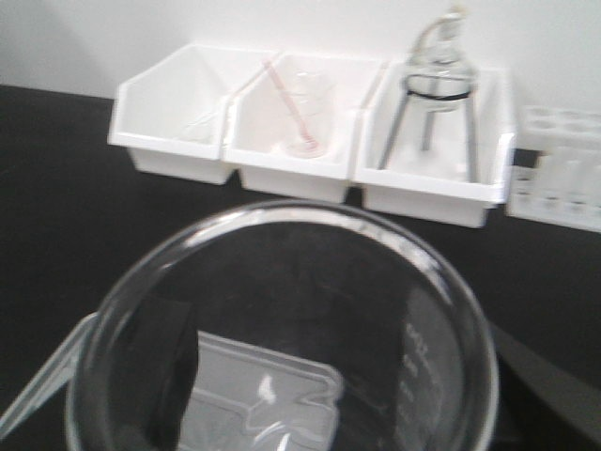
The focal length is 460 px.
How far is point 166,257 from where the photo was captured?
4.02 inches

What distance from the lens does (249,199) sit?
57.4 cm

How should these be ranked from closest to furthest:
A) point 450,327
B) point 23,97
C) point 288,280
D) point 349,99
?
point 450,327, point 288,280, point 349,99, point 23,97

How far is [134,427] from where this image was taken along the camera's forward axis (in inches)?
2.97

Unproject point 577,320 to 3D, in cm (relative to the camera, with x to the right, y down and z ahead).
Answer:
(24.9, 10.0, 42.0)

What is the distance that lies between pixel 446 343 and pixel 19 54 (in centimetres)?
97.9

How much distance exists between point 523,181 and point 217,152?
14.37 inches

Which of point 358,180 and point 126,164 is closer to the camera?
point 358,180

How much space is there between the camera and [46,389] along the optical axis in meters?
0.368

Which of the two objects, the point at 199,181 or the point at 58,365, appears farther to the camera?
the point at 199,181

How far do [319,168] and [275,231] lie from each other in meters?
0.417

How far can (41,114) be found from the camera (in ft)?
2.587

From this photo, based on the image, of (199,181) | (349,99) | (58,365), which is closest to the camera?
(58,365)

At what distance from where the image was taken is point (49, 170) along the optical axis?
641 mm

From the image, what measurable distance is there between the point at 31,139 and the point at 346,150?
0.503m

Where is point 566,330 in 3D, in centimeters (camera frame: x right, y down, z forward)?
(23.5, 10.6, 41.2)

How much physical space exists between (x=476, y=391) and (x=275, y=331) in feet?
0.187

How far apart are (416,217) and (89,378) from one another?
49.3cm

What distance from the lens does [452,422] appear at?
0.265 ft

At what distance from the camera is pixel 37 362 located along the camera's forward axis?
0.395 m

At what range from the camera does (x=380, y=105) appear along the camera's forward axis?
0.583 metres

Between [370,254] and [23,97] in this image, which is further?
[23,97]

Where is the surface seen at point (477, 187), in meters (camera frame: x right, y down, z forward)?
(0.183, -0.023, 0.481)
